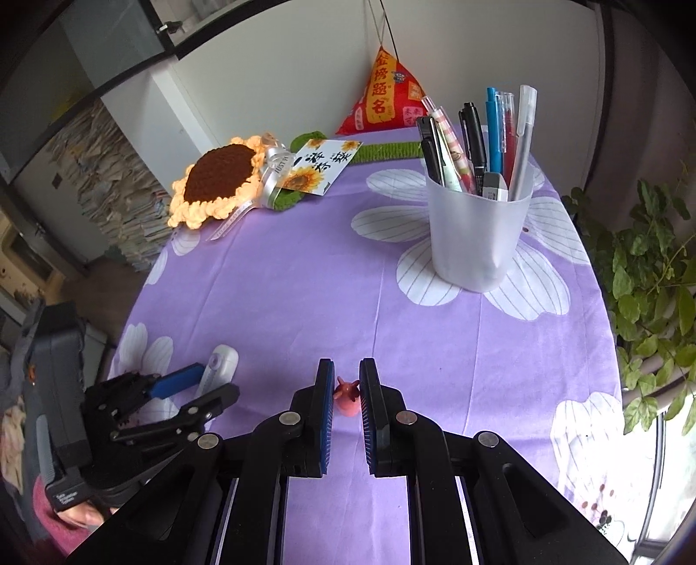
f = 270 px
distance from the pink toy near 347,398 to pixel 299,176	28.1 cm.
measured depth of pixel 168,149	55.7 cm.
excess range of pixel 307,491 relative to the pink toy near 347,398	2.7 cm.
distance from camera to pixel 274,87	47.0 cm.
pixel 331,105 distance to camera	50.9 cm.
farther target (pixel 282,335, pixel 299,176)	Pixel 299,176.
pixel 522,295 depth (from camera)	18.3 cm.
